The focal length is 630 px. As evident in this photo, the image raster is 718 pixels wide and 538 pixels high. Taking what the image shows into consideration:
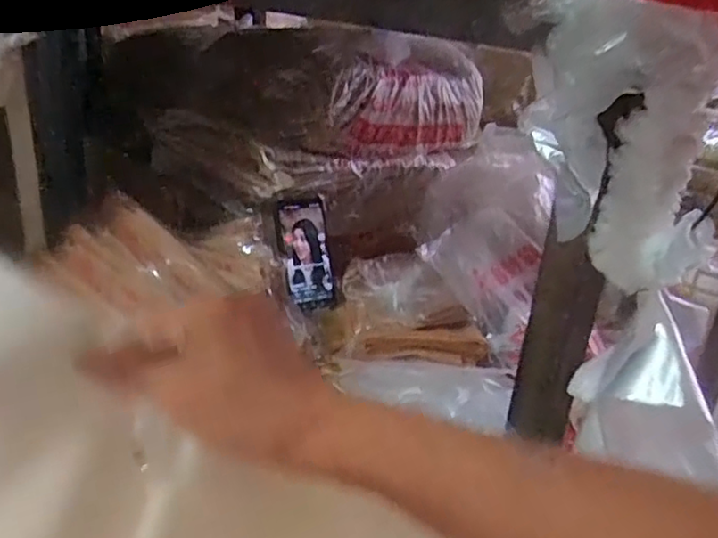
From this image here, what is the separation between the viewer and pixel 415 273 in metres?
0.857

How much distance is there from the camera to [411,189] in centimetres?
102.8

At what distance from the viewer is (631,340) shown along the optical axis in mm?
419

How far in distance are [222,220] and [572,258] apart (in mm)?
515

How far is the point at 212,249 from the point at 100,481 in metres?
0.479

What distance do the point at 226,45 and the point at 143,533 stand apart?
29.30 inches

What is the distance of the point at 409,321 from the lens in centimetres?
76.8

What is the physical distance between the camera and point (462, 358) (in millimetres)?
757

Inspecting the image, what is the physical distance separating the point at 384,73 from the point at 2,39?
19.47 inches

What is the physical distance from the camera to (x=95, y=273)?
28.73 inches

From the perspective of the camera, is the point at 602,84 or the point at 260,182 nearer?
the point at 602,84

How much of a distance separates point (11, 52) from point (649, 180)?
61.8 cm

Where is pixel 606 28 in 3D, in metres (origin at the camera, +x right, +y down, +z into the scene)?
(0.127, -0.125, 0.331)

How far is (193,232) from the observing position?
843mm

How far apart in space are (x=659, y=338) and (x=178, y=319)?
29.8 centimetres

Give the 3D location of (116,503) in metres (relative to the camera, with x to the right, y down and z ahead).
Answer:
(-0.125, 0.121, 0.319)

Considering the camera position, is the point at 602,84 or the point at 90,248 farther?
the point at 90,248

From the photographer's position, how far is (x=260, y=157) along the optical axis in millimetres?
849

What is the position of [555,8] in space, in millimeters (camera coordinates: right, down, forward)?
(110, -147, 359)

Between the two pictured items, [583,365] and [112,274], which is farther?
[112,274]

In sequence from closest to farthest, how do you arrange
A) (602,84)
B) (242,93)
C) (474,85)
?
1. (602,84)
2. (242,93)
3. (474,85)

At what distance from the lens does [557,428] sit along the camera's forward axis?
50.8 cm

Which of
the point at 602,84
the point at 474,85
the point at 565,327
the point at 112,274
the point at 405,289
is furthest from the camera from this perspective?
the point at 474,85
